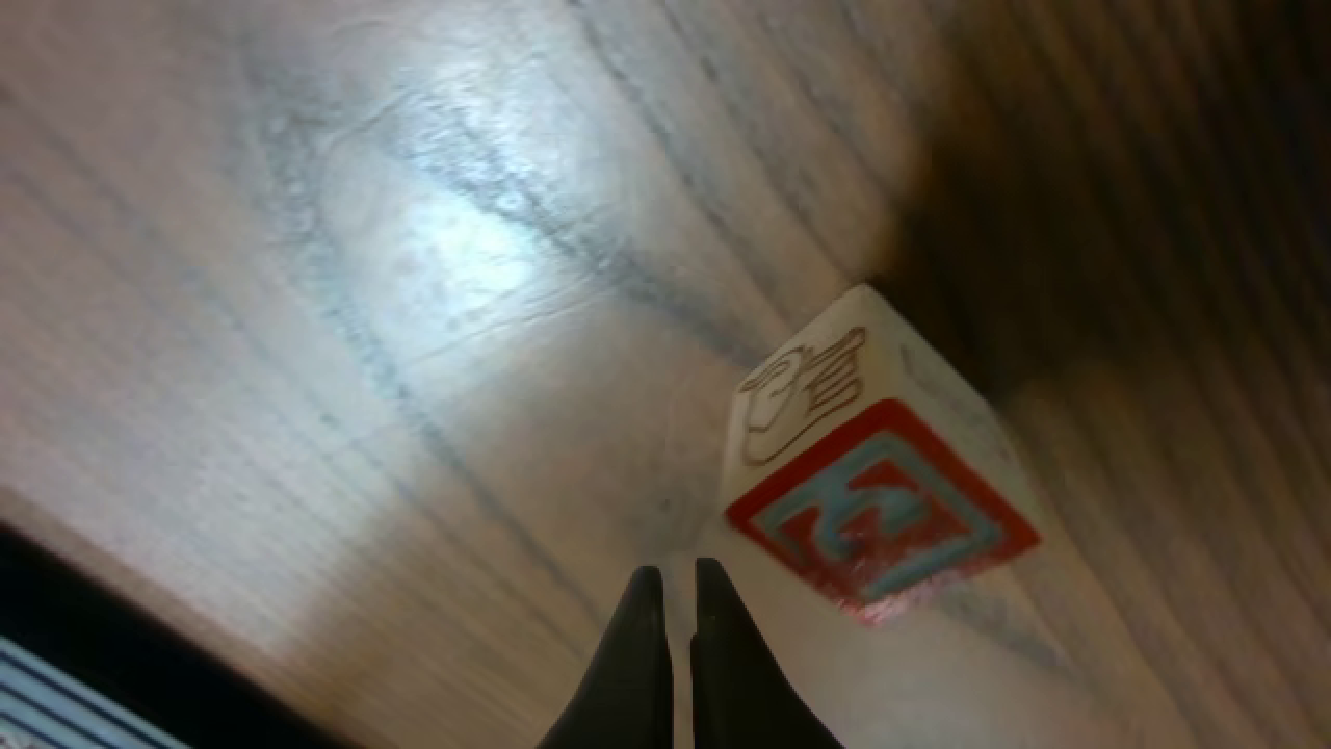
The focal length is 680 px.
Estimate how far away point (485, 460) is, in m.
0.133
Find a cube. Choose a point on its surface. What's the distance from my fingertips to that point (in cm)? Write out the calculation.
Where the fingertips would meet: pixel (657, 619), depth ~ 9.5 cm
Cube: pixel (876, 485), depth ~ 7.9 cm
Ahead = object depth - fingertip depth = 7.9 - 9.5 = -1.6 cm
Right of the fingertips ~ 2.6 cm
Down from the fingertips ~ -2.1 cm
Distance = sqrt(ahead**2 + right**2 + down**2) = sqrt((-1.6)**2 + 2.6**2 + (-2.1)**2) = 3.7 cm
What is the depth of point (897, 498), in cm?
7.9
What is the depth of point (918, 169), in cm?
9.0
